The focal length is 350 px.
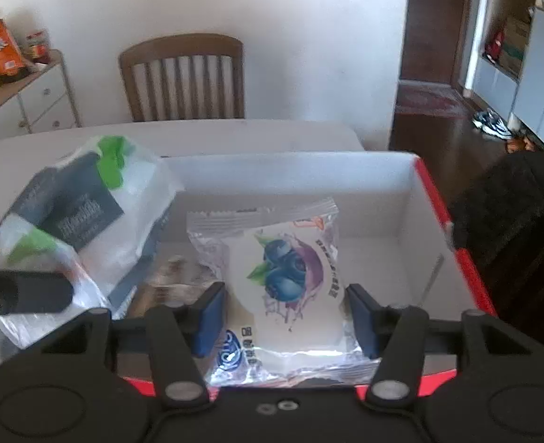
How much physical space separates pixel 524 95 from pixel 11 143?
8.628 feet

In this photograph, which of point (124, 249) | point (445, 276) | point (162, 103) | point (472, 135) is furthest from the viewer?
point (472, 135)

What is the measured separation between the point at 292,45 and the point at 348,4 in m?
0.244

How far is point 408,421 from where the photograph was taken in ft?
0.155

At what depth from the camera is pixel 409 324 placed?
8.7 cm

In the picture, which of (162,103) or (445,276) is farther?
(162,103)

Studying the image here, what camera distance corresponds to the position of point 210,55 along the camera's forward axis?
110.1 cm

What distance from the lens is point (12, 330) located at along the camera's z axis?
0.115m

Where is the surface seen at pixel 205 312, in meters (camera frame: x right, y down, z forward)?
(-0.021, 0.028, 0.105)

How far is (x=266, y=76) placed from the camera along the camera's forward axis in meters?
1.175

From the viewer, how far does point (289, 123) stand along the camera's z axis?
58.4cm

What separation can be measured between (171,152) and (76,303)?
43.4cm

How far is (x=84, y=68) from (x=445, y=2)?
8.743 feet

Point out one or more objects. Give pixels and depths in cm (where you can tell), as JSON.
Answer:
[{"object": "clear blueberry snack packet", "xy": [283, 268]}, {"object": "wooden chair", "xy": [184, 75], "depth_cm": 115.4}, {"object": "tissue pack", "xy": [85, 216], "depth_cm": 13.2}, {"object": "sideboard", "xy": [14, 98], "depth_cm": 85.6}]

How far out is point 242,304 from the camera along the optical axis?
0.131 meters

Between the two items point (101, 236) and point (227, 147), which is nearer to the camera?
point (101, 236)

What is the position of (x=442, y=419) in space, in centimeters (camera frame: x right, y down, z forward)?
(2.7, 3.2, 4.5)

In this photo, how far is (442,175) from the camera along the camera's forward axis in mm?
1777
